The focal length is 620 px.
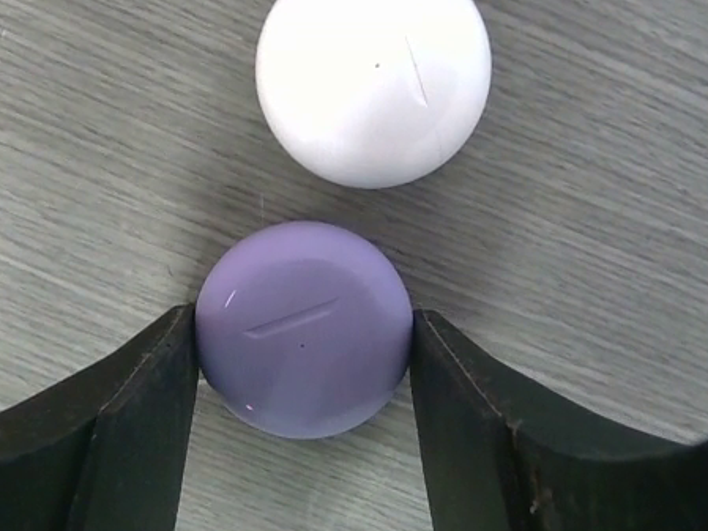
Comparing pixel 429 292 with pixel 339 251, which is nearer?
pixel 339 251

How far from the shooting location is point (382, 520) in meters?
0.164

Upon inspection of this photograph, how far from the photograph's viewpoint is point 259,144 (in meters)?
0.144

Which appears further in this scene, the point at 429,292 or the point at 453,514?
the point at 429,292

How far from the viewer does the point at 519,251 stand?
152 mm

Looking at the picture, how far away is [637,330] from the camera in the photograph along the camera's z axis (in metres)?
0.158

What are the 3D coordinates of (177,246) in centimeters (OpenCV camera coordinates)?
(-4.3, -0.5, 14.7)

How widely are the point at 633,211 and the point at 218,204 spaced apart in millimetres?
99

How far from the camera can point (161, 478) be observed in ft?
0.364

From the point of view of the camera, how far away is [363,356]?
0.132 meters

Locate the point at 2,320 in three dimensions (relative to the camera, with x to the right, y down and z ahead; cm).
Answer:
(-8.7, 1.4, 14.8)

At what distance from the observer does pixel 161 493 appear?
0.111m

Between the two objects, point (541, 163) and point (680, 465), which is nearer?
point (680, 465)

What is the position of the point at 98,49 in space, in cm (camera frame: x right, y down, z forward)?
(-5.9, -5.0, 13.7)

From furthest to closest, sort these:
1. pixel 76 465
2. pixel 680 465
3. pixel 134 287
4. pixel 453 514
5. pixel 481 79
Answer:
pixel 134 287, pixel 481 79, pixel 453 514, pixel 76 465, pixel 680 465

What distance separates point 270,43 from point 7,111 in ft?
0.217

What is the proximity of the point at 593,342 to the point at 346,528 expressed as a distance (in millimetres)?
79

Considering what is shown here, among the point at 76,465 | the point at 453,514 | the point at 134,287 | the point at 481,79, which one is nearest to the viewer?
the point at 76,465

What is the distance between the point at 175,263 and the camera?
148mm

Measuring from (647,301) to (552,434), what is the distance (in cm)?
9.5

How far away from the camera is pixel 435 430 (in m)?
0.119

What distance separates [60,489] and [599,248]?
0.424 ft
